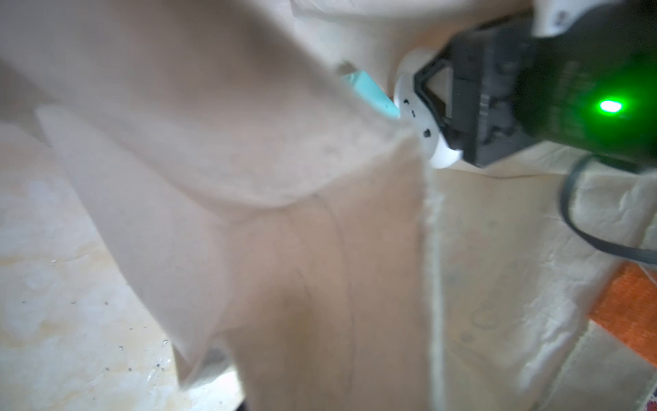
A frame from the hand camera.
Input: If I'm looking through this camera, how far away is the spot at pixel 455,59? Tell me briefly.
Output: Roughly 123 mm.
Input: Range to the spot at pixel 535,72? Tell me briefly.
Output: Roughly 104 mm from the viewpoint.
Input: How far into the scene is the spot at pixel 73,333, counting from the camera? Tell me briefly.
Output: 185 mm or so.
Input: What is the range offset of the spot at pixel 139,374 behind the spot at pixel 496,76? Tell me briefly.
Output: My estimate is 94 mm.
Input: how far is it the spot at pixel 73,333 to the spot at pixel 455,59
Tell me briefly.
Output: ~329 mm
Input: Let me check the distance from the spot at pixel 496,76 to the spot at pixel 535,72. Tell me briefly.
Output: My estimate is 17 mm.
